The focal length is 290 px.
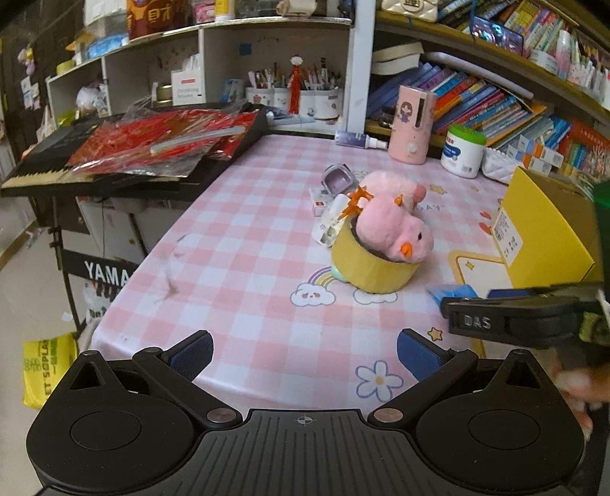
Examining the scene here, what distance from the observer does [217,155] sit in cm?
47.1

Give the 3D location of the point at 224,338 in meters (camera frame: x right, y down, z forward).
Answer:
(-0.073, 0.067, 0.242)

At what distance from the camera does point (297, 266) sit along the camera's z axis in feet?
1.034

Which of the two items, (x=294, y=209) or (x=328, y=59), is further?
(x=328, y=59)

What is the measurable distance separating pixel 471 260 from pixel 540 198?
0.130 metres

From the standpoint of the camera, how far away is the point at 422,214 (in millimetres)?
416

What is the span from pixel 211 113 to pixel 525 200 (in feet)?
2.122

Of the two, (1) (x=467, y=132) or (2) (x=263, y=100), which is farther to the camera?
(2) (x=263, y=100)

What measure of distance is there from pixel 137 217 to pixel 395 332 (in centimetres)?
112.3

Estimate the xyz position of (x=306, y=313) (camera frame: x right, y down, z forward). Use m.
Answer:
(0.000, 0.048, 0.268)

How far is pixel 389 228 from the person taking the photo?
24.6 cm

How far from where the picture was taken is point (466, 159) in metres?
0.520

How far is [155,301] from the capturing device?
0.869ft

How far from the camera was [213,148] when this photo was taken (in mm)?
477

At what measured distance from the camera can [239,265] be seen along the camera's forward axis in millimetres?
312

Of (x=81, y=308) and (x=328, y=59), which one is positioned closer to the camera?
(x=328, y=59)

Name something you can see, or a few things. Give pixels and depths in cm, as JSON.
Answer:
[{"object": "chick plush", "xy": [392, 232], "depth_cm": 24.7}, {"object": "tape roll", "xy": [371, 267], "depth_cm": 26.4}, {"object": "box", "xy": [545, 232], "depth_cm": 24.4}]

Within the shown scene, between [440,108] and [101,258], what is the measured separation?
1181 millimetres
